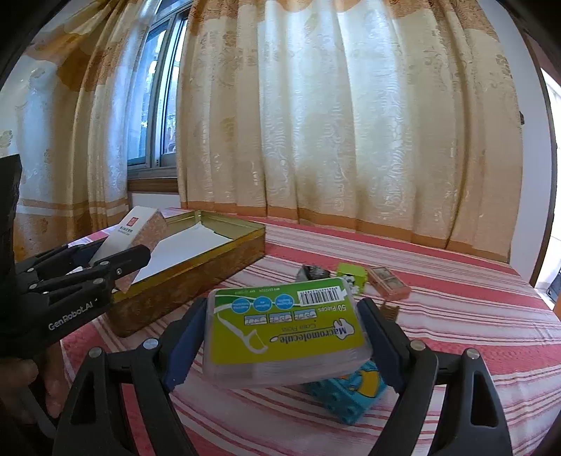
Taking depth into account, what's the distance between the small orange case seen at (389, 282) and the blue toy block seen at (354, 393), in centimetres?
approx 19.9 centimetres

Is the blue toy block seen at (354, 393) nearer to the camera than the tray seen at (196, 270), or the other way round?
It's the blue toy block.

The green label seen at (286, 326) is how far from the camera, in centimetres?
Approximately 9.3 centimetres.

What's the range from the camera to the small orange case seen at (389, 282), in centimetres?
Close to 27.6 centimetres.

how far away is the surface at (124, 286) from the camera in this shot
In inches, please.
Its depth is about 5.4 inches.

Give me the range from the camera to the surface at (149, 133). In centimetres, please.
Approximately 78.8 centimetres.

